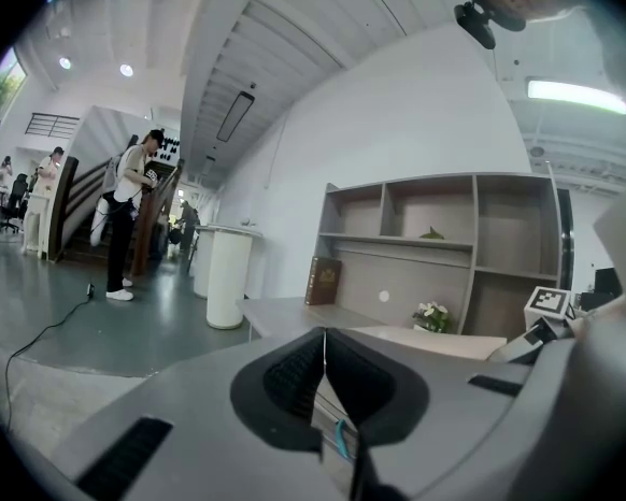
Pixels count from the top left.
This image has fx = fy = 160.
What is the depth value of the spot at pixel (253, 105)?
about 172.6 cm
Camera distance of the spot at pixel (196, 131)?
about 223.7 cm
What depth would a depth sensor at the camera report for the spot at pixel (447, 271)?
about 44.6 cm
Measure the straight-line distance from the spot at pixel (447, 271) to the spot at pixel (253, 105).
about 274.2 cm
How far back from the lens is the spot at pixel (231, 341)?
about 93.0 cm
Depth estimate for the spot at pixel (363, 297), please.
about 67.6 cm
